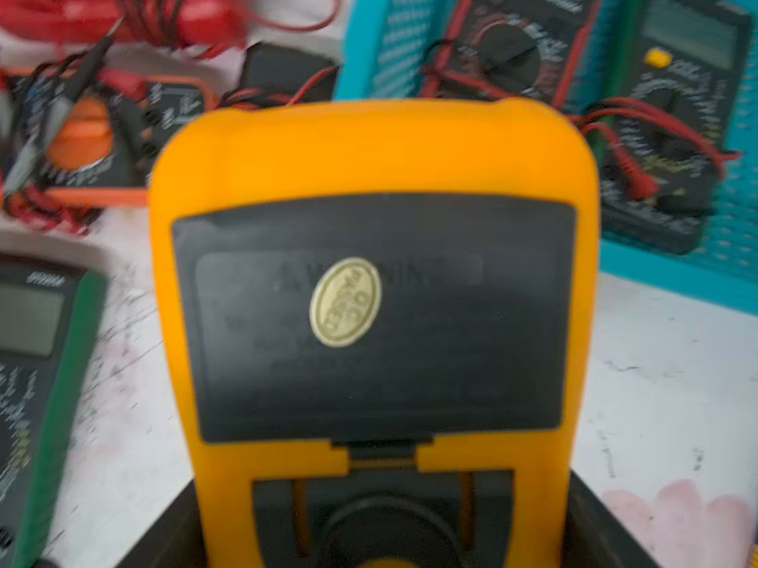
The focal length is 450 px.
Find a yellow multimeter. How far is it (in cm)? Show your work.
Location: (372, 291)
Opposite edges: (171, 374), (583, 374)
Apparent span = 583 - 171 = 412 px
Physical span ≈ 6.2 cm
Depth = focal length · physical span / apparent span = 450 · 6.2 / 412 = 6.8 cm
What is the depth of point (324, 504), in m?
0.071
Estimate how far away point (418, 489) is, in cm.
7.1
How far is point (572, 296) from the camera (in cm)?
6.6
